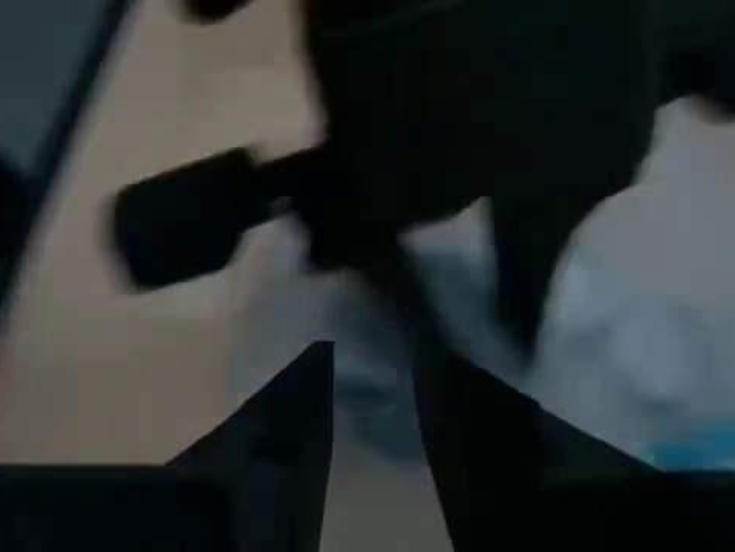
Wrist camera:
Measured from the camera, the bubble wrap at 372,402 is 27.9 cm away.
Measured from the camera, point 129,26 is 35.6 cm away.
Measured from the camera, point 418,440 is 27.5 cm away.
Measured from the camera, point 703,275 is 34.2 cm away.
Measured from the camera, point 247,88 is 34.8 cm away.
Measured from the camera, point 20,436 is 24.2 cm away.
